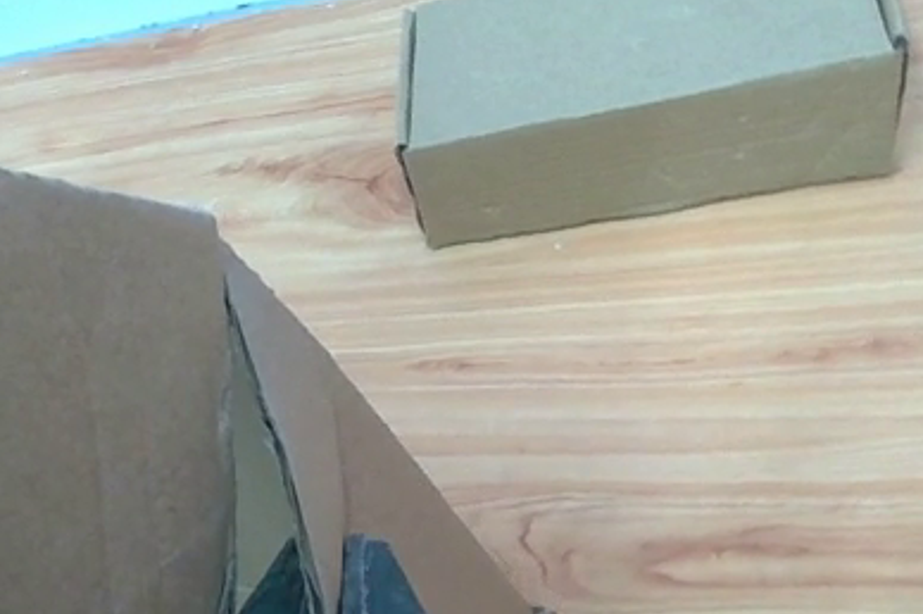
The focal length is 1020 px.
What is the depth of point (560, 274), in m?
0.405
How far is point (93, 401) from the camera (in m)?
0.105
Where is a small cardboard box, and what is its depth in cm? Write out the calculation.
Location: (667, 77)
Endpoints: (397, 116), (902, 31)
Size in the image = sqrt((902 - 397)^2 + (116 - 31)^2) = 512 px
True size ≈ 18.0 cm
Distance from the camera = focal length * true size / size in the image = 1020 * 18.0 / 512 = 35.9 cm
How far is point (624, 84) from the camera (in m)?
0.378
